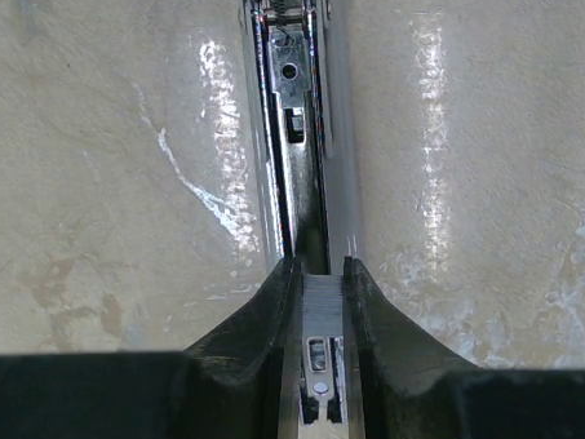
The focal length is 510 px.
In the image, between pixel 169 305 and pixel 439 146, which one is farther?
pixel 169 305

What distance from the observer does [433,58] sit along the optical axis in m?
0.162

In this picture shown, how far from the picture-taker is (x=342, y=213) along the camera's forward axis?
0.168m

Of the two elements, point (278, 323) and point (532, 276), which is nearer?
point (278, 323)

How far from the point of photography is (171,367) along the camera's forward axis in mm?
36

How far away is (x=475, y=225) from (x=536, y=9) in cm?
7.4

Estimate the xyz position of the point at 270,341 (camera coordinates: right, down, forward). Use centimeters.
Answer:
(-0.4, 2.0, 8.5)

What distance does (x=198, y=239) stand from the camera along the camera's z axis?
0.194 metres

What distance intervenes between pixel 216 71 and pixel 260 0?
4.3 centimetres

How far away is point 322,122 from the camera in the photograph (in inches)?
5.48

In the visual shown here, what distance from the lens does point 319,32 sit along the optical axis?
0.430 ft

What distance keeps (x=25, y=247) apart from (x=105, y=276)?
3.2 centimetres

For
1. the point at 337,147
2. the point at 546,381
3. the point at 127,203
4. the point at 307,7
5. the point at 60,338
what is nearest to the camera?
the point at 546,381

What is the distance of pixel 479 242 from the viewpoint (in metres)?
0.183

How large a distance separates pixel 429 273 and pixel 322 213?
6.3 cm

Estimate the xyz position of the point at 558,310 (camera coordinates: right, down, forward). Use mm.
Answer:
(103, 35, 190)

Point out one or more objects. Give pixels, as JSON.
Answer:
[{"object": "staples", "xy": [322, 301]}]

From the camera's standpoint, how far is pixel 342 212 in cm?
16.9
